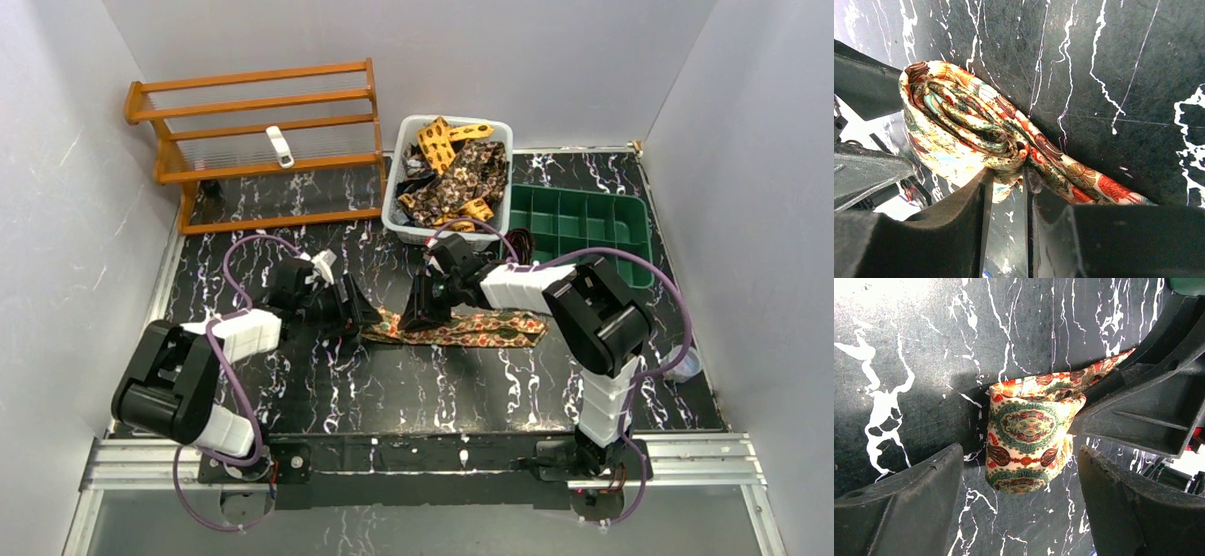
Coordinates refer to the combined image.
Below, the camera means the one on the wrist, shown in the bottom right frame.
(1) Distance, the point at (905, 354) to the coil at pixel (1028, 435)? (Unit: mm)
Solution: ~71mm
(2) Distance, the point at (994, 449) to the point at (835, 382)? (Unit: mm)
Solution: ~80mm
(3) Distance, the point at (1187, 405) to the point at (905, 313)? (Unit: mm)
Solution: ~171mm
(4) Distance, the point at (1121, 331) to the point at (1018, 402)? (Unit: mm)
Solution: ~181mm
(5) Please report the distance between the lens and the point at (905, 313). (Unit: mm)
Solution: ~111mm
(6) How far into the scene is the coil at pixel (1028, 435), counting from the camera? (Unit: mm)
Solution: ~134mm
